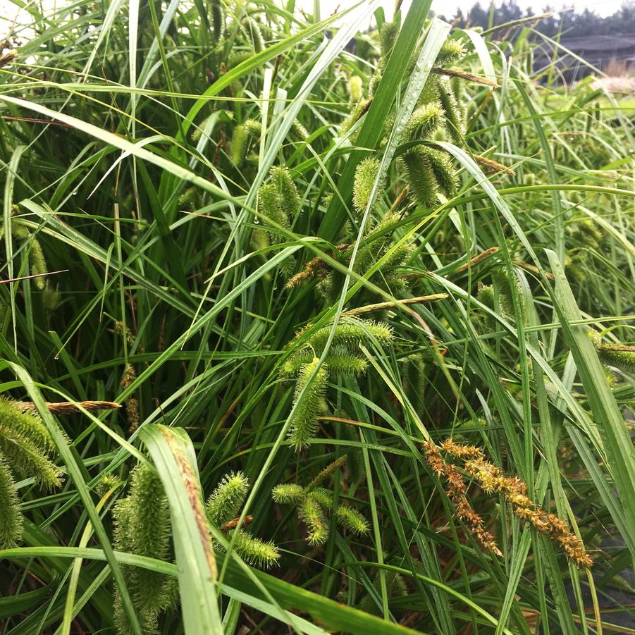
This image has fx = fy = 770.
Query: Please compute the straight-line distance between the brown dried stalk @ <70, 407> and the clustered seed heads @ <504, 490>.
A) 19.2 centimeters
B) 39.9 centimeters
Result: A
Query: Estimate depth: the brown dried stalk @ <70, 407>.
A) 17.7 centimeters
B) 31.7 centimeters
Result: B
Query: I need the actual distance from the bristly spike @ <307, 404> to pixel <158, 545>, not the on-screen one.
A) 52.9 centimeters
B) 9.2 centimeters
C) 16.4 centimeters
D) 29.5 centimeters
Result: B
Query: Work out how far the clustered seed heads @ <504, 490> is from the camera's viewpoint.
A) 17.0 centimeters
B) 34.4 centimeters
C) 24.1 centimeters
D) 49.0 centimeters
Result: B
Query: Checking: how far is the bristly spike @ <307, 404> from my camera right now?
A) 24.6 centimeters
B) 35.0 centimeters
Result: B
Query: How much more remote from the camera is pixel <446, 68> than pixel <158, 545>?
A) 6.0 centimeters
B) 13.1 centimeters
Result: B
